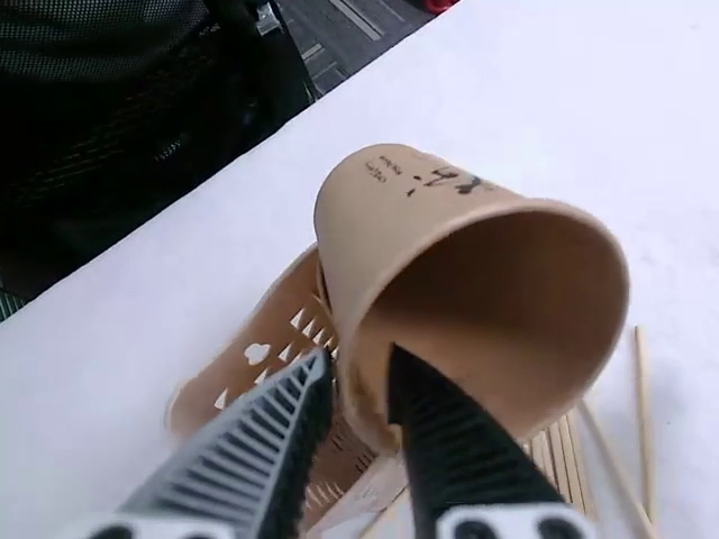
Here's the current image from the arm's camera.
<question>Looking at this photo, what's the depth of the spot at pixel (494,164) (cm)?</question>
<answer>~36.1cm</answer>
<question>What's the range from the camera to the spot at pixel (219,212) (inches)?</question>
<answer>~16.1in</answer>
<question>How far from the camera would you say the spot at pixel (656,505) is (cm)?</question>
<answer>~27.6cm</answer>
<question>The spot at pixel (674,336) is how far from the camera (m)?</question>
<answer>~0.302m</answer>
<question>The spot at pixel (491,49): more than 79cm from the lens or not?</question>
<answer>no</answer>
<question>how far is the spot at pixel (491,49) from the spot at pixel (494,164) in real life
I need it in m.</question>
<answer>~0.104m</answer>
